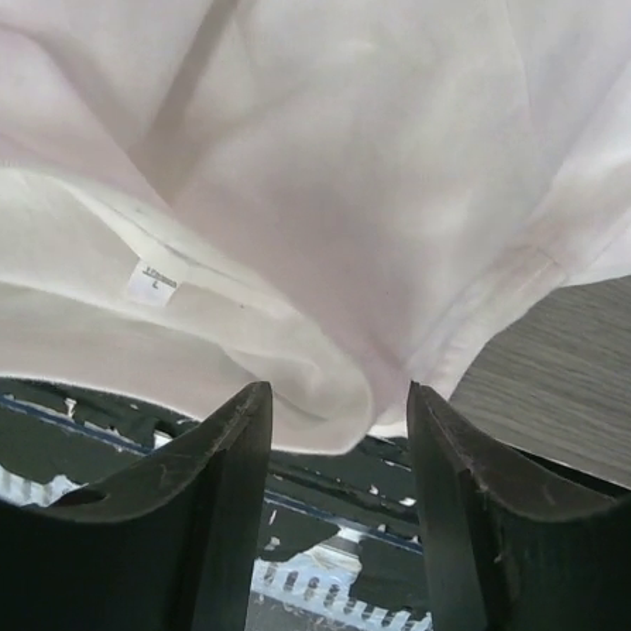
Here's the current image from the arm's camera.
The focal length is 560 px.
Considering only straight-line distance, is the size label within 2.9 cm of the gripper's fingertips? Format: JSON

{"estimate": false}

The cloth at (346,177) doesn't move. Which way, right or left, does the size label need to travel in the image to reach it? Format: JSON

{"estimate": "right"}

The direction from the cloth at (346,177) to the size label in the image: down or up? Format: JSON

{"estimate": "down"}

